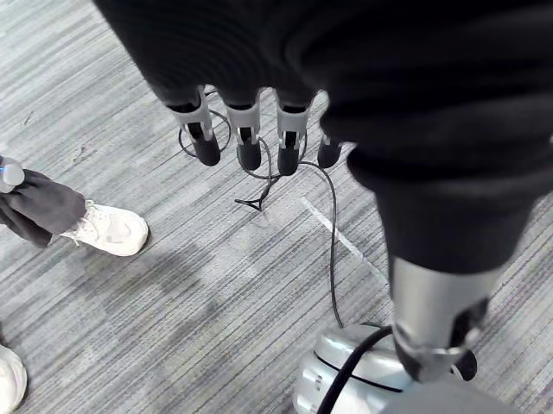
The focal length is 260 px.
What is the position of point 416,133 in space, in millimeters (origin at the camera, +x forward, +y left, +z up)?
(72, -37, 22)

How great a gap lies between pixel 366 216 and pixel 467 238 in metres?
0.471

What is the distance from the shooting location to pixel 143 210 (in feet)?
2.075

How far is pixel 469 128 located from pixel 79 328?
0.705 m

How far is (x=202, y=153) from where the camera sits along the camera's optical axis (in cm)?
14.8

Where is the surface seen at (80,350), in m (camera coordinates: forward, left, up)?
(0.516, 0.401, -0.272)

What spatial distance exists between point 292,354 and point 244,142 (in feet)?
1.377

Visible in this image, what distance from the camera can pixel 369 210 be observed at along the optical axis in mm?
546

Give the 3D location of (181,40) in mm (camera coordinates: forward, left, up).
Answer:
(61, 23, 40)

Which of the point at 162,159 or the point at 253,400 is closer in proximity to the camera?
the point at 253,400

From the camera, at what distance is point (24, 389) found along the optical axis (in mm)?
496

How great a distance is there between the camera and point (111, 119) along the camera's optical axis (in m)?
0.758

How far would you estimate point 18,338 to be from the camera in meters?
0.541

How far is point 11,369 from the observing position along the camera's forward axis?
0.513m

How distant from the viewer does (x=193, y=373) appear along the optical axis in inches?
18.80

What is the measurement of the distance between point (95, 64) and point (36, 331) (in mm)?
799

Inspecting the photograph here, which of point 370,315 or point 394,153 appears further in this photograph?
point 370,315

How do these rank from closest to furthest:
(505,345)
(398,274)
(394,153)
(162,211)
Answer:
(394,153)
(398,274)
(505,345)
(162,211)

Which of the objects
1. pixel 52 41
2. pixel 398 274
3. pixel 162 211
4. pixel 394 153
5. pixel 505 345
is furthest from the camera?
pixel 52 41

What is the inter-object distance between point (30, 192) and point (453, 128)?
62.2 centimetres

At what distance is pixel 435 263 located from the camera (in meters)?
0.095

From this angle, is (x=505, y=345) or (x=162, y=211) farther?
(x=162, y=211)

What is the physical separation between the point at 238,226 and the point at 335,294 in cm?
24.9
